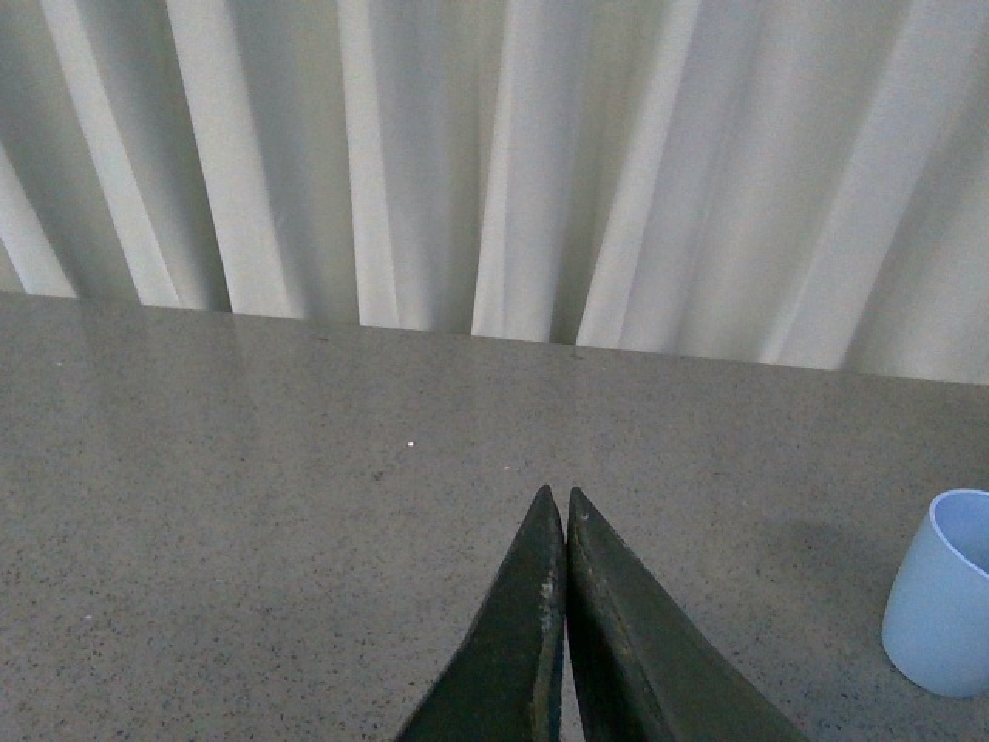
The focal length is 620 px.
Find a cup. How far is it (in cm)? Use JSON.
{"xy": [948, 611], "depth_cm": 32.2}
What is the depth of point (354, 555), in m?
0.421
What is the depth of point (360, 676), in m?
0.348
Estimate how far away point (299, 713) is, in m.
0.329
